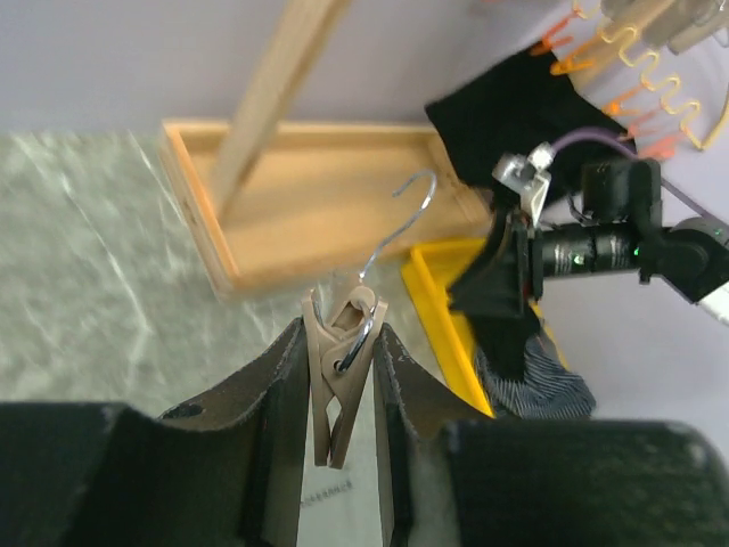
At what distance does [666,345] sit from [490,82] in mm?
528

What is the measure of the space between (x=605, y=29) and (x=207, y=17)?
0.528 m

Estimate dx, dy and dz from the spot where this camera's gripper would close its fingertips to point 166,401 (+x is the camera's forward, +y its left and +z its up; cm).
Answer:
(31.2, 19.8, -11.3)

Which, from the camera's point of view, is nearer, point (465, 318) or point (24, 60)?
point (24, 60)

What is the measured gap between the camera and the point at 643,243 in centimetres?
42.7

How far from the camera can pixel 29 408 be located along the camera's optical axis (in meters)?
0.034

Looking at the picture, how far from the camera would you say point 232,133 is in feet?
1.526

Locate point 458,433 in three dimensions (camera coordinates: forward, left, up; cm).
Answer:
(3.8, -0.8, -1.3)

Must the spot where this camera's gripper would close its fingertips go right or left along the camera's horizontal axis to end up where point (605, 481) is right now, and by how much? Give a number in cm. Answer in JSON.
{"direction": "right", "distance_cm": 2.3}

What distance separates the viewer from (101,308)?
0.466 m

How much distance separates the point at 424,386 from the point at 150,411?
441mm

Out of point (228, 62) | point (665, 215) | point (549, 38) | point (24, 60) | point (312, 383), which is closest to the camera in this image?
point (312, 383)

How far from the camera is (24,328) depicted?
0.420m

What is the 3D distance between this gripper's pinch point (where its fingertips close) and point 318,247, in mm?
517

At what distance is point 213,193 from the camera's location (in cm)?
52.4

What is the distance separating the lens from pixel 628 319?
0.779 meters

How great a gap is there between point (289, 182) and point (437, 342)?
33.4 centimetres

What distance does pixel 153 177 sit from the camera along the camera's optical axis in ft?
1.859

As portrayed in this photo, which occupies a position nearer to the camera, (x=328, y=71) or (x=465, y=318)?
(x=328, y=71)

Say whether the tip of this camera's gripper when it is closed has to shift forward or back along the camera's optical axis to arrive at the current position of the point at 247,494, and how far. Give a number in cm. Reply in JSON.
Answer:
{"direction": "back", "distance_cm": 8.2}

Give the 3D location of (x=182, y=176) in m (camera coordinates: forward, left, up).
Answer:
(0.540, 0.219, 0.122)

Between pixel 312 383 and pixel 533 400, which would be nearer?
pixel 312 383

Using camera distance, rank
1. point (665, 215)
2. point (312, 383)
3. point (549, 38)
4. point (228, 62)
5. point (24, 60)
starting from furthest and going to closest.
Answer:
point (665, 215), point (549, 38), point (228, 62), point (24, 60), point (312, 383)

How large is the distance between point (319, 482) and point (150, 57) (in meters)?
0.522

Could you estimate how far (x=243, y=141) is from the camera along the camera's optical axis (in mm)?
453

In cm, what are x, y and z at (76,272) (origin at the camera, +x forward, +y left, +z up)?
(46.8, 30.3, 0.4)

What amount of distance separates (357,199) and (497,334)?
1.061 ft
